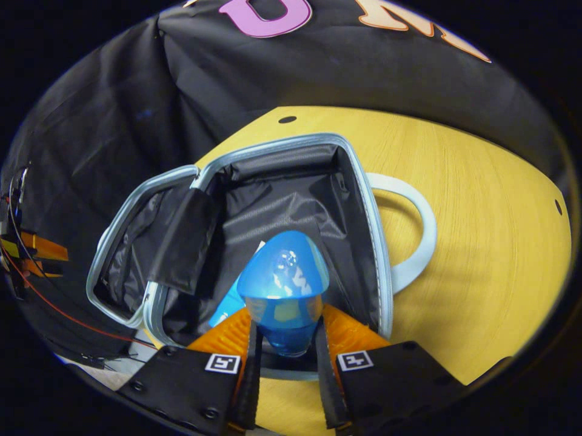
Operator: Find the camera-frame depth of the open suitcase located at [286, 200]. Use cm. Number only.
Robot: 28.1
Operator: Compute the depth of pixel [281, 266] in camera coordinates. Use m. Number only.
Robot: 0.081
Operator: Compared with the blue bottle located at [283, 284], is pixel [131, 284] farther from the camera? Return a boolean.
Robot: True
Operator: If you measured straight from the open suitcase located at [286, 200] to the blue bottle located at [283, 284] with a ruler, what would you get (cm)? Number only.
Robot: 21.4
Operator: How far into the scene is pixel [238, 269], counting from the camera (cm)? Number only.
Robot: 23.9
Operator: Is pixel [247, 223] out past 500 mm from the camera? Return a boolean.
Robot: False
